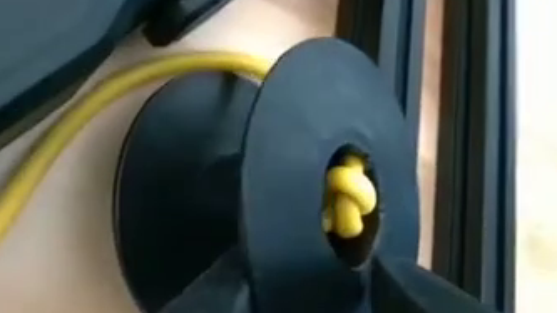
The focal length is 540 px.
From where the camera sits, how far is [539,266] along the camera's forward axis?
0.222m

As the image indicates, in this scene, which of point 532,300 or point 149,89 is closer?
point 149,89

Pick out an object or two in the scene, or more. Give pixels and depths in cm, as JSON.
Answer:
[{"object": "black metal frame rail", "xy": [460, 76], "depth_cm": 19.0}, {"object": "black round plastic spool", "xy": [298, 206], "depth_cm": 9.5}]

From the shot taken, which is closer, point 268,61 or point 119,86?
point 119,86

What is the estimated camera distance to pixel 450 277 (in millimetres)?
168

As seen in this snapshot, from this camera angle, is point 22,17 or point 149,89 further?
point 149,89

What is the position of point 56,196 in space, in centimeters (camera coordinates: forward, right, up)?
(11.4, -4.8, -0.9)

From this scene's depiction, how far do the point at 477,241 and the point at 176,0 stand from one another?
12.3 cm

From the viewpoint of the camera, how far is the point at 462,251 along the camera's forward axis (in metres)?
0.172

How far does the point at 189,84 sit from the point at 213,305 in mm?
73

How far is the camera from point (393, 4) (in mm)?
167

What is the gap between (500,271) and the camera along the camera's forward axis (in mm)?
180

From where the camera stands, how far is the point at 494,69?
0.195 metres

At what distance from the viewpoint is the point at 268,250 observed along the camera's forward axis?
0.291ft

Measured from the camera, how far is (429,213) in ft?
0.575

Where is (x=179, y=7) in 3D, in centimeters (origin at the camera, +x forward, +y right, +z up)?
(10.1, -1.8, 2.8)

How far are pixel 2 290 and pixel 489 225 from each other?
0.143m

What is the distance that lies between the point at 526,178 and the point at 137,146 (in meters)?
0.170
